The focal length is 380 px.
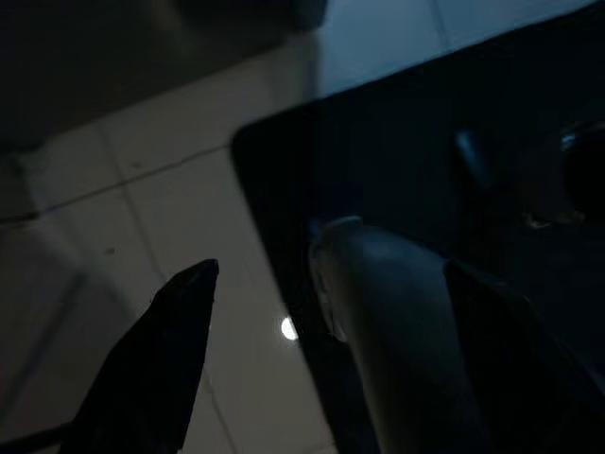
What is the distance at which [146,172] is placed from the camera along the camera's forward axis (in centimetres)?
56.3

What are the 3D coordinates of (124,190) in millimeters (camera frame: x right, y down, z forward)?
(-265, -52, 560)

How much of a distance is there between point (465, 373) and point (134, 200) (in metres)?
0.554

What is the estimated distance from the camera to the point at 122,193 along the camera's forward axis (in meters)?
0.560

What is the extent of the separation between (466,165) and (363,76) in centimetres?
20.5

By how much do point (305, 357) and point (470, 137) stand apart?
425 millimetres

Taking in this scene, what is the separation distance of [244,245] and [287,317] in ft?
0.428

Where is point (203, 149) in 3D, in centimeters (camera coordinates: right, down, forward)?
(-14.8, -11.3, 56.5)

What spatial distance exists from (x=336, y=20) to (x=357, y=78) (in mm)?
90

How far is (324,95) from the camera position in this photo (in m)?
0.564

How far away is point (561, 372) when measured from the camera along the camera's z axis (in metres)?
0.066

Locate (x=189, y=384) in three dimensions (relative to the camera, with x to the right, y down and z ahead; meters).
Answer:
(-0.026, 0.037, 0.087)

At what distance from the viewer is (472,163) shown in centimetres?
57.0

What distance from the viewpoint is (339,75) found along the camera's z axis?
1.847ft

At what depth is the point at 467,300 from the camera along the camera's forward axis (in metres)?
0.095

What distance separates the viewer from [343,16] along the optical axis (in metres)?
0.556

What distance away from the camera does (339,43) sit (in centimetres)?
55.8

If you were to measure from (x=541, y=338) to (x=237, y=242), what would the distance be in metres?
0.523
